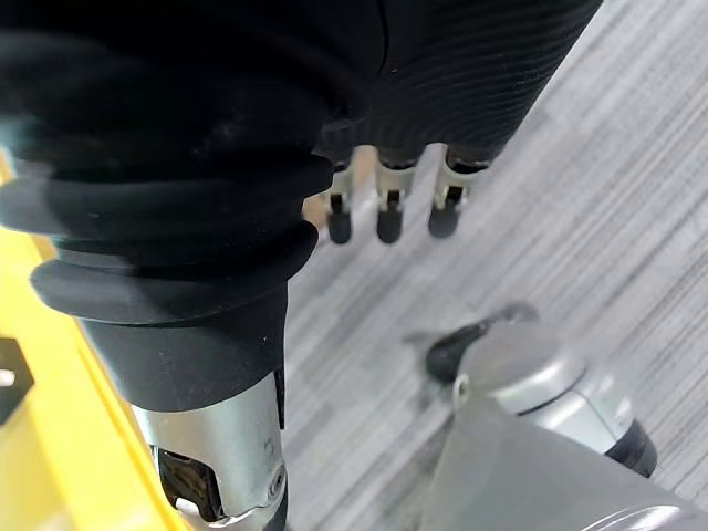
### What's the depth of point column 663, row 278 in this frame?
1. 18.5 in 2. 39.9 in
1.

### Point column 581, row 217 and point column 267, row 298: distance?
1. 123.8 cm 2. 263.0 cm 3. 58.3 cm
3.

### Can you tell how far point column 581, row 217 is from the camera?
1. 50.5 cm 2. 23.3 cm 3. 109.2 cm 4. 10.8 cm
1.

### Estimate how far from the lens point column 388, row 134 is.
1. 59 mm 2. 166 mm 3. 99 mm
3.

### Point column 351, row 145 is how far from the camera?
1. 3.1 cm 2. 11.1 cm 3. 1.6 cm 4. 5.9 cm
2.

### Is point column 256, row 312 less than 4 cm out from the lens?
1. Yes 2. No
2.

